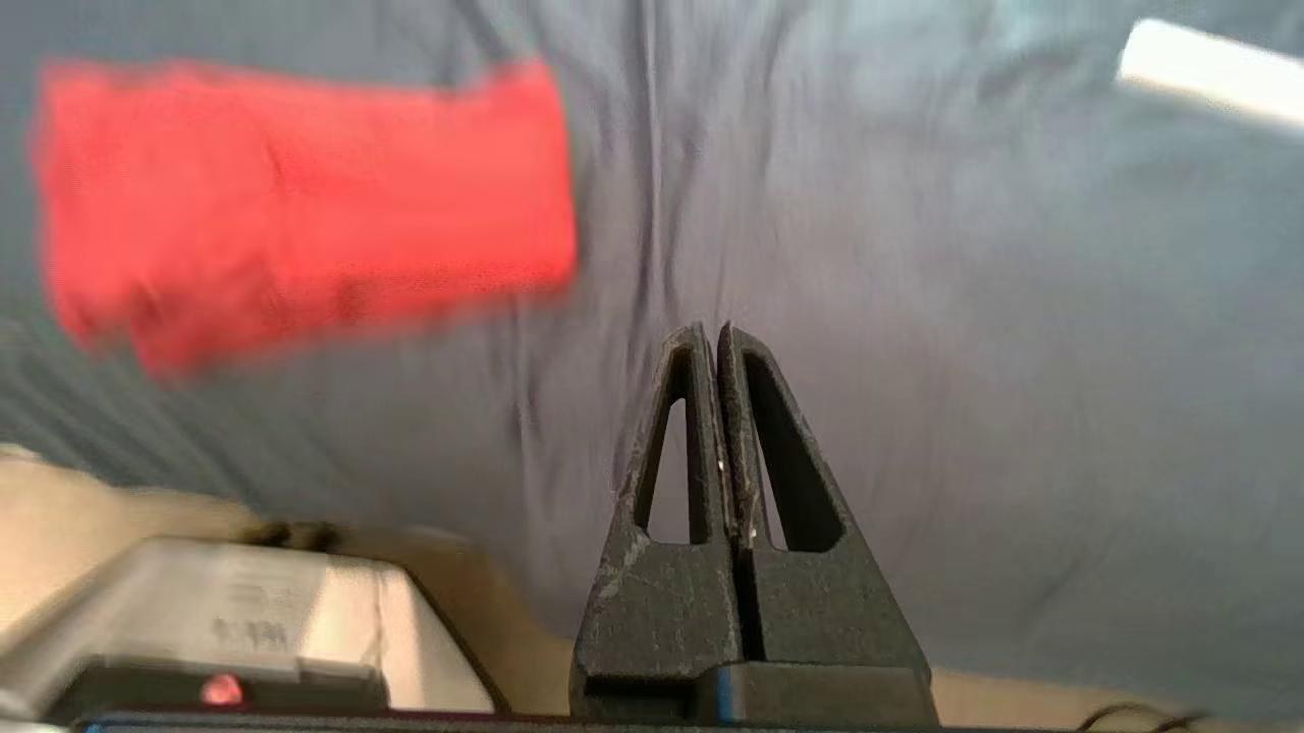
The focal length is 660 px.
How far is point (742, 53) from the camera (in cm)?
51.6
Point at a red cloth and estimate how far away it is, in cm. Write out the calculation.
Location: (278, 210)
Opposite edges: (45, 217), (573, 217)
Apparent size = 573 - 45 = 528 px
Actual size ≈ 28.7 cm
Depth = focal length * actual size / apparent size = 660 * 28.7 / 528 = 35.9 cm
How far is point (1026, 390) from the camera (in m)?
0.365
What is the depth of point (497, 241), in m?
0.367
